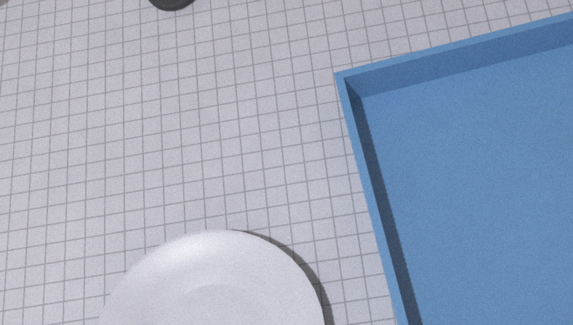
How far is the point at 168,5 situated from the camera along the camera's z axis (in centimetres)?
70.3

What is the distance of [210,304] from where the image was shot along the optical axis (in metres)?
0.578

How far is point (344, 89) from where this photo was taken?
59.4cm

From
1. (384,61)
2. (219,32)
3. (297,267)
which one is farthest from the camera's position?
(219,32)

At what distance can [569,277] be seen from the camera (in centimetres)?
54.1

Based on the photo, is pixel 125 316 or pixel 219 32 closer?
pixel 125 316

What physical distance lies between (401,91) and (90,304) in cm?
30.5

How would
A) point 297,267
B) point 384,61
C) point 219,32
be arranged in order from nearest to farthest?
point 297,267, point 384,61, point 219,32

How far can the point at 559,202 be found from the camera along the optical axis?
1.855ft

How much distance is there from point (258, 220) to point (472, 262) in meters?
0.169

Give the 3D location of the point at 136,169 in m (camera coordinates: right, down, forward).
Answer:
(-0.128, 0.006, 0.645)

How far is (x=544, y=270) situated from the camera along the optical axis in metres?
0.546

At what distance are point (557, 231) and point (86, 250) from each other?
0.371 metres

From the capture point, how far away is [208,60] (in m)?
0.680

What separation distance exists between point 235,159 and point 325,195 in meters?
0.084

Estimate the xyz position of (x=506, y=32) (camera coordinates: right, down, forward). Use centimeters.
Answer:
(17.2, -10.1, 59.0)

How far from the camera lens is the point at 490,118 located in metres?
0.604

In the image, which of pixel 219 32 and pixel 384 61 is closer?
pixel 384 61

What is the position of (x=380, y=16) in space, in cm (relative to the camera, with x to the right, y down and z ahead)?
(8.3, -12.9, 66.7)

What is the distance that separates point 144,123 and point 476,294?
31.4cm

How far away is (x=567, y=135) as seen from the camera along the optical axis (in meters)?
0.587

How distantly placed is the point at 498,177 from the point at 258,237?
0.190m
